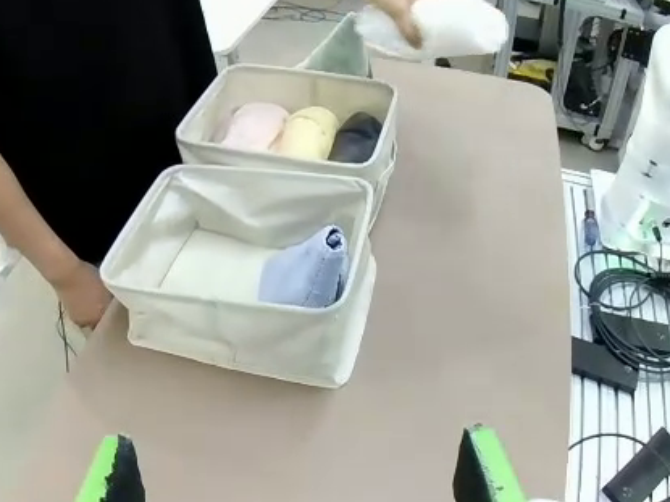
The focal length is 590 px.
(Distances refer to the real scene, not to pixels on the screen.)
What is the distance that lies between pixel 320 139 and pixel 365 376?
0.374m

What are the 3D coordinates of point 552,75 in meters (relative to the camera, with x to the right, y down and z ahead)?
(1.116, -0.899, 2.756)

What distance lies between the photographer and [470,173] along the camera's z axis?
0.940m

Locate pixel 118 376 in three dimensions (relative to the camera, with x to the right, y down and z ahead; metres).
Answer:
(-0.258, 0.150, 0.655)

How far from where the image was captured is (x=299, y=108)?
942 mm

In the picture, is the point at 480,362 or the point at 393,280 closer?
the point at 480,362

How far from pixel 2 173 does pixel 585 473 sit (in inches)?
34.97

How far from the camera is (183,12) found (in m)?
0.809

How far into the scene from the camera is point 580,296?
956 mm

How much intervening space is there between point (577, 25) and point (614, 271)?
65.34 inches

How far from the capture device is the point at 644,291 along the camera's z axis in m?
0.962

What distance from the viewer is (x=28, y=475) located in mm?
556

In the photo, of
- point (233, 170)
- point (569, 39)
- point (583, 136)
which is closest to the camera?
point (233, 170)

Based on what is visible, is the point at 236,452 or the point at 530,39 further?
the point at 530,39

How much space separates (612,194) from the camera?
105.8cm

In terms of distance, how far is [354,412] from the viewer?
63.6 cm

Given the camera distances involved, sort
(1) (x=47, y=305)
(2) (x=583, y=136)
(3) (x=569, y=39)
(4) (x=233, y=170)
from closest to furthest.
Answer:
(4) (x=233, y=170) → (1) (x=47, y=305) → (3) (x=569, y=39) → (2) (x=583, y=136)

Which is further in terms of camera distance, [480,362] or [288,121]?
[288,121]

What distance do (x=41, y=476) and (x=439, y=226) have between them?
62.8cm

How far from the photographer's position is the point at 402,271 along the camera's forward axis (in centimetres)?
78.7

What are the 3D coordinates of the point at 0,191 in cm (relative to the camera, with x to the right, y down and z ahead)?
(-42.6, -8.3, 66.4)

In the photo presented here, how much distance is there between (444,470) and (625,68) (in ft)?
7.687

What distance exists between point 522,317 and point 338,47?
0.553m
